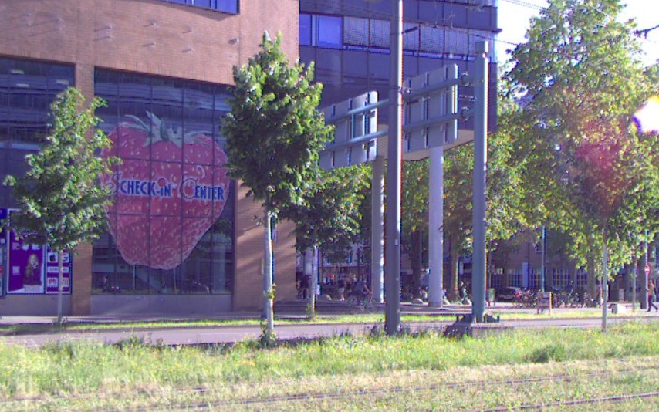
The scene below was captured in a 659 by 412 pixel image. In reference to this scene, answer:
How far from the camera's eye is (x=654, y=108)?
45669 millimetres

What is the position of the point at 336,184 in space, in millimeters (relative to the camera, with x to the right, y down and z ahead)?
(277, -773, 29915)

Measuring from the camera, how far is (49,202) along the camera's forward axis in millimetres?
24662

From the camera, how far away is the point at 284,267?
3746cm

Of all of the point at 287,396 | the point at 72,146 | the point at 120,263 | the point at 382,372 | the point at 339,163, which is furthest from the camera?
the point at 120,263

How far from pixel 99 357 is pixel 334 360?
13.6ft

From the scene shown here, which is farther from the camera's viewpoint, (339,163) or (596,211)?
(339,163)

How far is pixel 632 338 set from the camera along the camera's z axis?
711 inches

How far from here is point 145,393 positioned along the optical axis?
9.98 metres

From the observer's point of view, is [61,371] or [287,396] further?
[61,371]

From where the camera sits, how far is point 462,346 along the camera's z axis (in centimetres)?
1582

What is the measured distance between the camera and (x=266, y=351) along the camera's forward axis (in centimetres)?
1382

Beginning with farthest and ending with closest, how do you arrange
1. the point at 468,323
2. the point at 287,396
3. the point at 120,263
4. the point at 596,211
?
the point at 120,263 → the point at 596,211 → the point at 468,323 → the point at 287,396

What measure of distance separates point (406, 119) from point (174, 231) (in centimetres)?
1569

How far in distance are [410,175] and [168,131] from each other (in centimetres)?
2654

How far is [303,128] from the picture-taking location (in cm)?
1599

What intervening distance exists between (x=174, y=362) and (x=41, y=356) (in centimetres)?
221

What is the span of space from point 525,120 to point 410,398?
144 ft

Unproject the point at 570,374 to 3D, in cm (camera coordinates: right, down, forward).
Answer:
(400, 270, 1263)

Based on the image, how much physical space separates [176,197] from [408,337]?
20.2m

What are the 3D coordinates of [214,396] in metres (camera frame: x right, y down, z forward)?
(-1.50, 2.37, 9.64)

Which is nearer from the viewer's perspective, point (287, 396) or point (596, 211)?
point (287, 396)

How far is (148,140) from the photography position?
34452 mm
